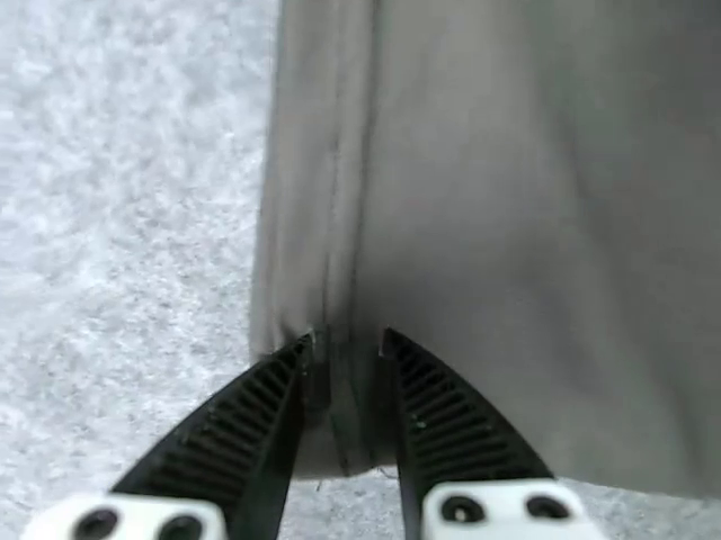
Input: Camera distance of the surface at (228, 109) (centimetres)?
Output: 11.1 cm.
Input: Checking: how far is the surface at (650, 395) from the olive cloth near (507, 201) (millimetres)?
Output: 62 mm.
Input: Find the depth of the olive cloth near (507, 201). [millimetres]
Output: 117 mm.
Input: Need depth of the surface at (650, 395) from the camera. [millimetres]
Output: 128 mm.
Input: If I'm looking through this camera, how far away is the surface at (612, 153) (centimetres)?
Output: 11.6 cm.
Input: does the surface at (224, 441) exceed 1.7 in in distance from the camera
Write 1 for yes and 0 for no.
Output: 1
